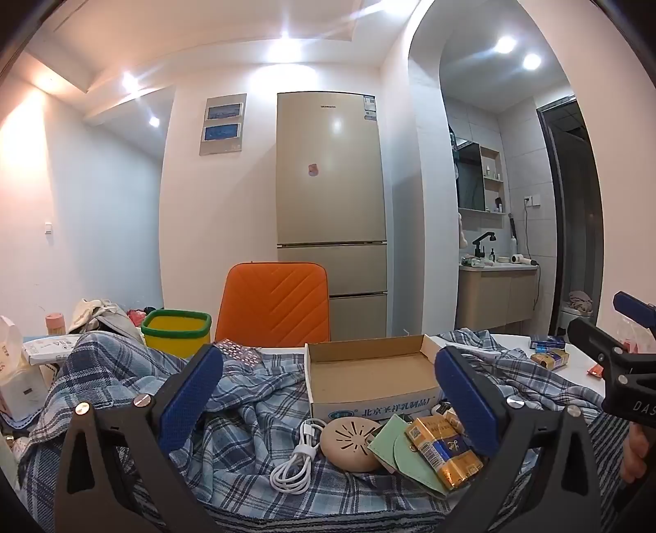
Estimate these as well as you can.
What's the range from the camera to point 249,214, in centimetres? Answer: 157.4 cm
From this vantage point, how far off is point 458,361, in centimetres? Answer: 8.7 cm
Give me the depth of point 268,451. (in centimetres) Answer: 22.5 cm
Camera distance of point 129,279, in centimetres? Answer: 243.7 cm
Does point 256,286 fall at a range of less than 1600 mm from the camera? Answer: Yes
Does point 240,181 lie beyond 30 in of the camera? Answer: Yes
